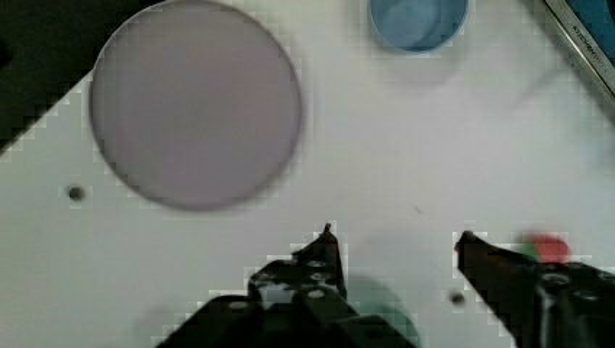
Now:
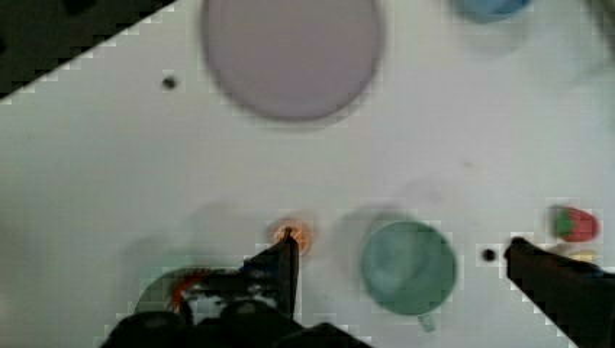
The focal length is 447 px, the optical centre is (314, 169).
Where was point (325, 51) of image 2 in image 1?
out of view
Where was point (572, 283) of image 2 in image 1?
on the gripper
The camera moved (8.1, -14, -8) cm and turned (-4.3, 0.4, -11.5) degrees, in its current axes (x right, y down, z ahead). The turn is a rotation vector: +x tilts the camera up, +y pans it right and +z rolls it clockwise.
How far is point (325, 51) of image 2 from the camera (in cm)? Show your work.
Match in image 1: out of view, so can't triangulate
Depth by eye ≈ 58.4 cm
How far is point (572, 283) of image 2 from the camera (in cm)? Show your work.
Match in image 1: it moves with the camera, so can't triangulate
Depth by eye ≈ 13.4 cm
